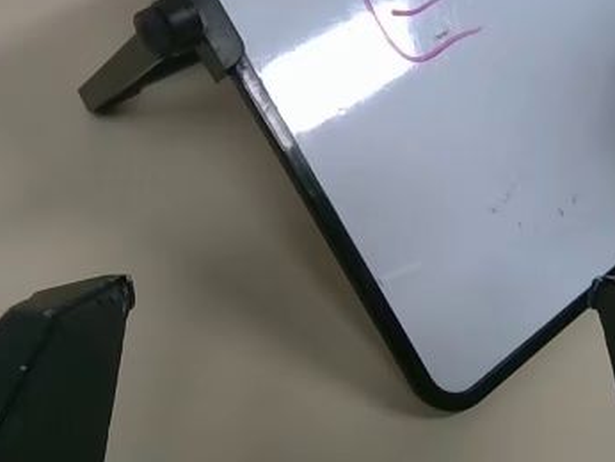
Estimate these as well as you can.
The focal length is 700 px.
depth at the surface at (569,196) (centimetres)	20.6
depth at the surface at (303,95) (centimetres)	17.8
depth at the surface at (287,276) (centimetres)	21.1
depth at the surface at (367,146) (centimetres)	18.3
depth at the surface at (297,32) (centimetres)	17.9
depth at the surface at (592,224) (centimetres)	20.8
